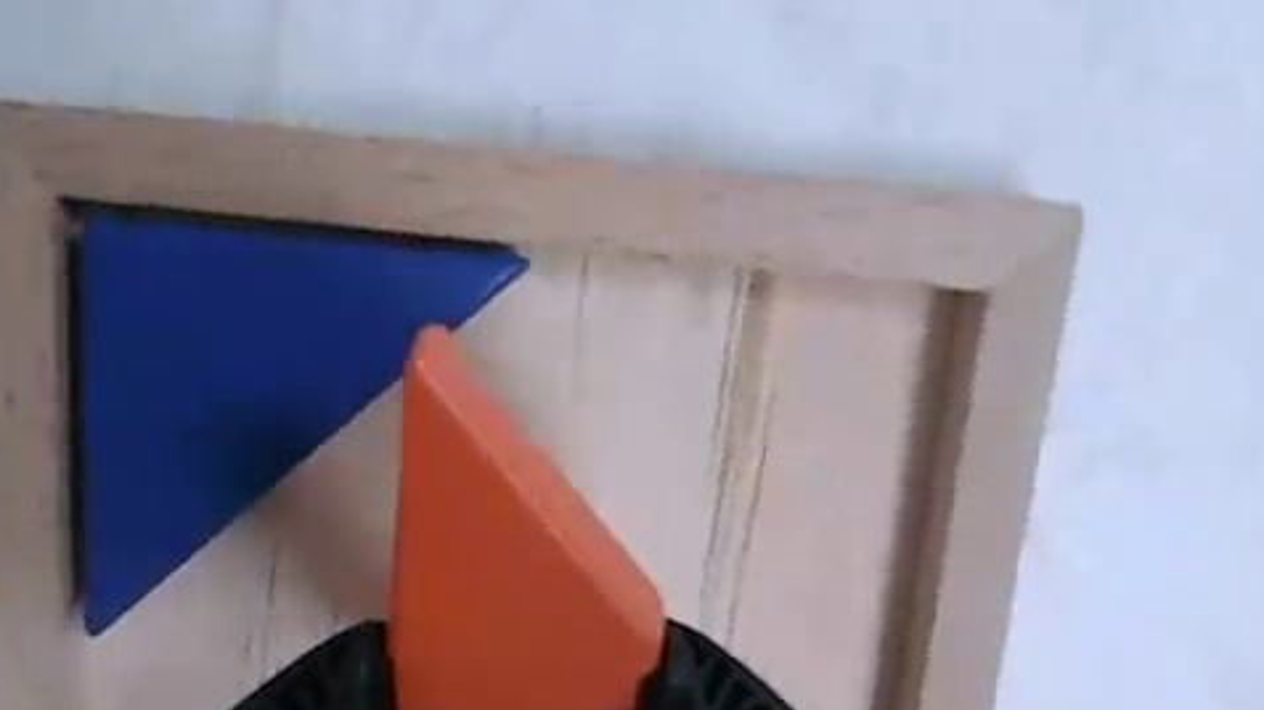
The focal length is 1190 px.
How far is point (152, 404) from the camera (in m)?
0.135
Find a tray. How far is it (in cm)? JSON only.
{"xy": [995, 560], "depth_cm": 14.5}
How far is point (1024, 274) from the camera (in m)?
0.137
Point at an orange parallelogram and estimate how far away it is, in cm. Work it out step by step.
Location: (491, 560)
Opposite edges: (388, 650), (655, 668)
Span in pixels = √((655 - 388)² + (668 - 650)²) = 268 px
Actual span ≈ 2.8 cm
Depth = focal length · actual span / span in pixels = 1190 · 2.8 / 268 = 12.4 cm
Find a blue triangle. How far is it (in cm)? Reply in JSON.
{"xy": [215, 372], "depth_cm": 13.4}
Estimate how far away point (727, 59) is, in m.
0.135
